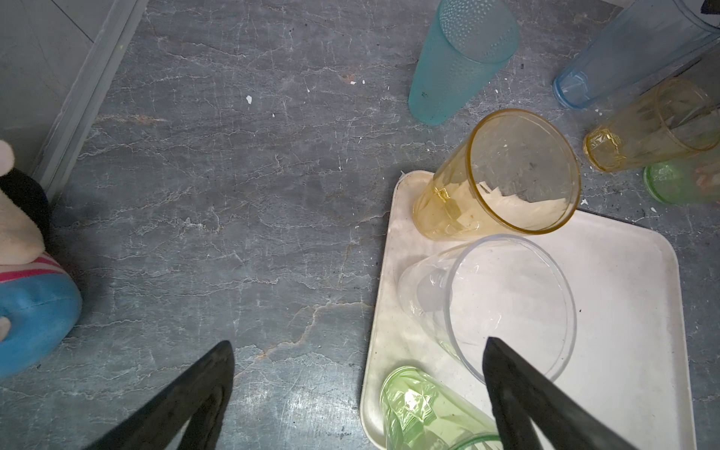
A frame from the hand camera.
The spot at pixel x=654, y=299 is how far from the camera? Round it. 13 inches
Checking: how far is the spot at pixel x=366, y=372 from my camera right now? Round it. 10 inches
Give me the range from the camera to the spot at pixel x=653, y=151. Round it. 11 inches
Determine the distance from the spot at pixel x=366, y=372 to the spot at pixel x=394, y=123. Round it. 11 inches
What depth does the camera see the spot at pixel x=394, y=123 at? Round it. 13 inches
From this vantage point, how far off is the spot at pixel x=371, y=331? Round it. 10 inches
